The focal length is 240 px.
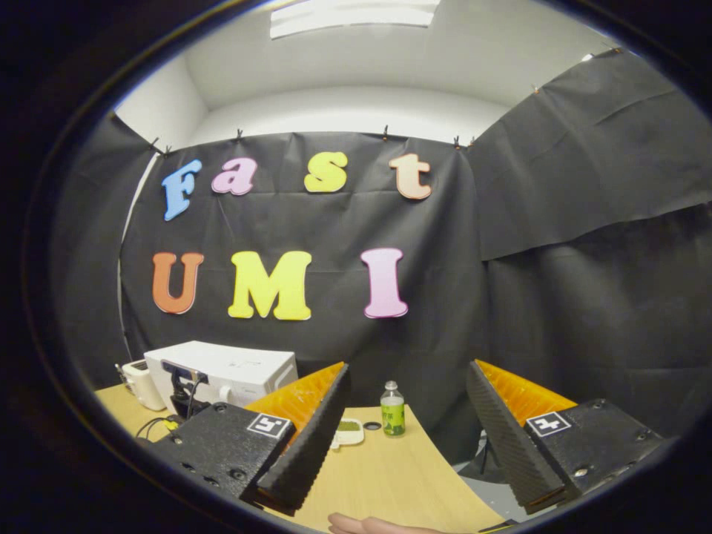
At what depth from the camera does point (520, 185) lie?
0.669 meters

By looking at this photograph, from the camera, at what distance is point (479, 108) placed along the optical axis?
155.0 cm

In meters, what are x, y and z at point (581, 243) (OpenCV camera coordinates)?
(0.597, -0.078, 0.424)

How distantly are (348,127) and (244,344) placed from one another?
1.254m

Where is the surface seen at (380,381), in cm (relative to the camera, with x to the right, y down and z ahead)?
(7.9, 50.8, 83.7)

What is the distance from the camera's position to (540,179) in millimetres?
564

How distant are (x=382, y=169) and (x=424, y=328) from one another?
32.26 inches

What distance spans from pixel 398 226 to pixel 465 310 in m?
0.484

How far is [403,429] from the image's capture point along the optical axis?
50.2cm

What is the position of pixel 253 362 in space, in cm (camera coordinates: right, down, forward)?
(-29.3, 28.6, 56.4)

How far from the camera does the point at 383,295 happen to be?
35.25 inches

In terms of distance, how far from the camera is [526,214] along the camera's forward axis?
25.58 inches

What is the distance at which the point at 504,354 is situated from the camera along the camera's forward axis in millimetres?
731

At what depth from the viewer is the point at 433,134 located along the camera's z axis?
110.4 cm

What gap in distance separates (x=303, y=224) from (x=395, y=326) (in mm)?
594

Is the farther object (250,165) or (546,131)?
(250,165)

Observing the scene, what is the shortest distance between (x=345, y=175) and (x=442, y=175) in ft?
1.501

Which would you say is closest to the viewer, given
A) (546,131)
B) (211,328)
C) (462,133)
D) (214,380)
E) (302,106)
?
(214,380)

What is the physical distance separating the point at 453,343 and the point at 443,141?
1184 mm

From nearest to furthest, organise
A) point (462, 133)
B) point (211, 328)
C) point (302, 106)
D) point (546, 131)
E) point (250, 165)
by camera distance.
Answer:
point (546, 131), point (211, 328), point (250, 165), point (462, 133), point (302, 106)

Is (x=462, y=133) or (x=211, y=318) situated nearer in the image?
(x=211, y=318)

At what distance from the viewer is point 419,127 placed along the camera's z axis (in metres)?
1.108
